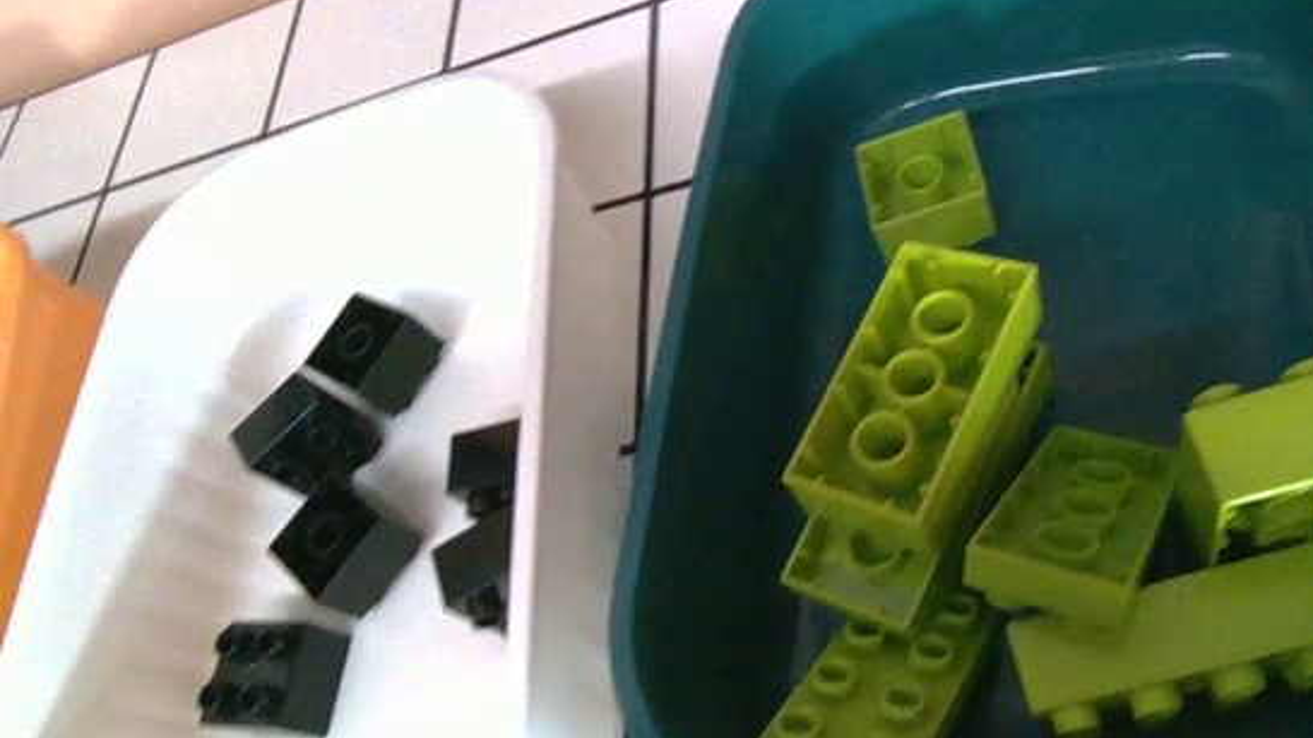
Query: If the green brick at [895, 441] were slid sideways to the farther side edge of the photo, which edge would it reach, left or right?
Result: Left
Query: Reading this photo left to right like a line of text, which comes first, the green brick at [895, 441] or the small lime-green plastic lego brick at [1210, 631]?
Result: The green brick
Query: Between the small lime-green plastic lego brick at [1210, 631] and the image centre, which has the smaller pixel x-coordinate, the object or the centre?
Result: The centre
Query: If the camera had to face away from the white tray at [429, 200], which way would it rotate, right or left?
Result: Right
